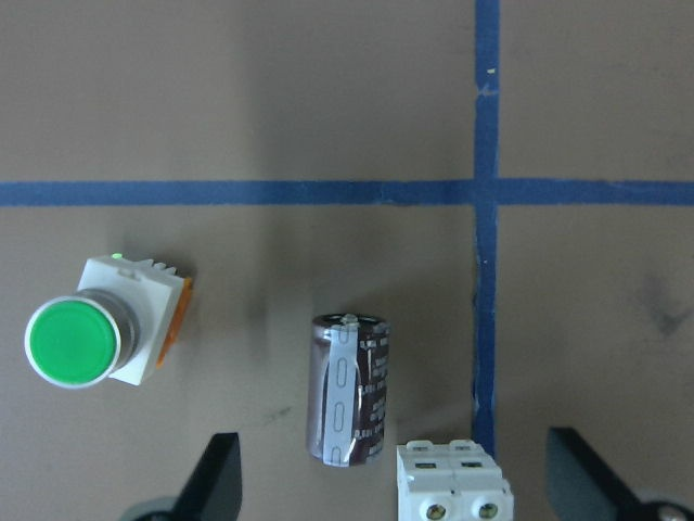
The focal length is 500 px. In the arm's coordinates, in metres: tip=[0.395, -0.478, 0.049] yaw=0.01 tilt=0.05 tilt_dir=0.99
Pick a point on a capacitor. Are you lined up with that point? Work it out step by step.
Capacitor: pixel (350, 342)
Going straight down, the gripper lands at: (382, 416)
Gap right in the picture ≈ -0.012 m
Gap up in the picture ≈ 0.028 m
Picture right, in the arm's axes = (cos(yaw), sin(yaw)) = (cos(0.01), sin(0.01)) = (1.000, 0.010)
Picture up, in the arm's axes = (-sin(yaw), cos(yaw)) = (-0.010, 1.000)
Move = gap right * picture right + gap up * picture up = -0.012 * (1.000, 0.010) + 0.028 * (-0.010, 1.000) = (-0.012, 0.028) m
New position = tip + move = (0.395, -0.478) + (-0.012, 0.028) = (0.383, -0.450) m
Length of the move = sqrt((-0.012)^2 + 0.028^2) = 0.030 m
Lined up (within 0.02 m)? 0.030 >= 0.02, so no
